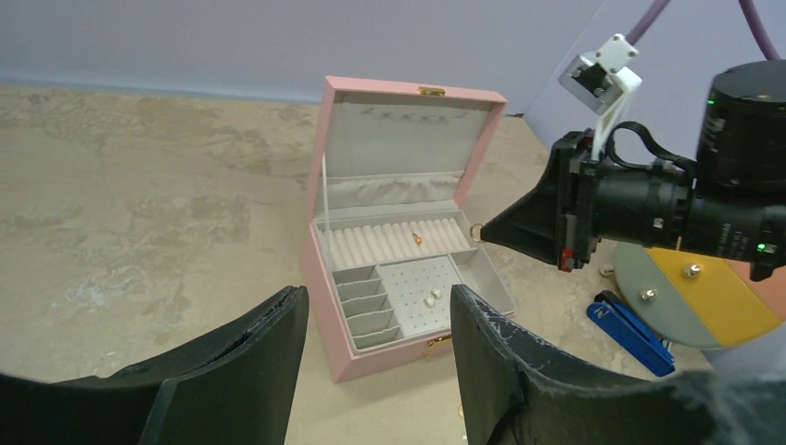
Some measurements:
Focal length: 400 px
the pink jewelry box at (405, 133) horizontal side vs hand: right
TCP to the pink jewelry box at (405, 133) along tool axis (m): 0.315
